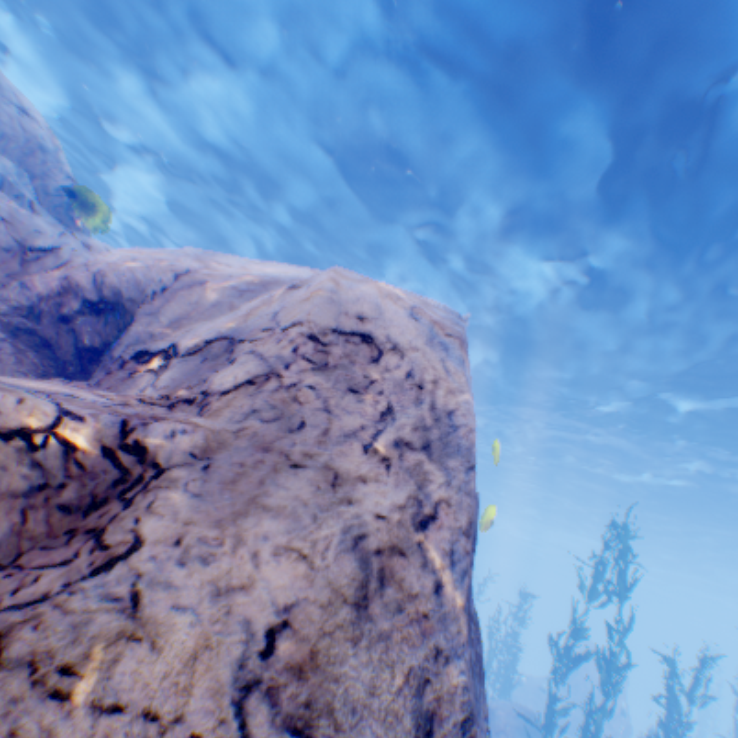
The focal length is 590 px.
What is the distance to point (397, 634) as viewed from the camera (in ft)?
6.69

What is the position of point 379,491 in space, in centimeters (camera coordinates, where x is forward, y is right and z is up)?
(245, 5, -52)

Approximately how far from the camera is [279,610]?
1.91 metres

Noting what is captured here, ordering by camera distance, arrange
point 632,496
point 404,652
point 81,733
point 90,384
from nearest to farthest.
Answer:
point 81,733, point 404,652, point 90,384, point 632,496

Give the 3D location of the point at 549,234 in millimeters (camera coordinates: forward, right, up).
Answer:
(14090, 4323, 3155)

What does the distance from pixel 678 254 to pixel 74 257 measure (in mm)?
12308

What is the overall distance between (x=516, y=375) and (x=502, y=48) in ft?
45.1

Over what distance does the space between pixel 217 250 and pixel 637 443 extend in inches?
729

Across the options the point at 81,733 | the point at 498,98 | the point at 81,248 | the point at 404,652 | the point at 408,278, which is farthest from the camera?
the point at 408,278

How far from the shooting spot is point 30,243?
5.47 meters

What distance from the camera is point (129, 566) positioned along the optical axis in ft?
6.38

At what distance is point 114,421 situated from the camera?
99.8 inches

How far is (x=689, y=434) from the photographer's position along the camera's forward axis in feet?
71.2

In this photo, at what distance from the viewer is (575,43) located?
9.64m

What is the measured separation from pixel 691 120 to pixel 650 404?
12682 mm

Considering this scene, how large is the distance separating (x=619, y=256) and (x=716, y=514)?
2261 cm

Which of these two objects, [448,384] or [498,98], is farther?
[498,98]

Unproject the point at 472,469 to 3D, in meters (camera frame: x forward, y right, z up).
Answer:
(2.76, 0.50, -0.49)

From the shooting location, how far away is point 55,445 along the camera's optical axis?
2413mm

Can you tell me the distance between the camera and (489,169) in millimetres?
12884

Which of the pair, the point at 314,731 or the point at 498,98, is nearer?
the point at 314,731

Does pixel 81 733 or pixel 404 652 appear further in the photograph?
pixel 404 652

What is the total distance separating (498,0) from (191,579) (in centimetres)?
1023
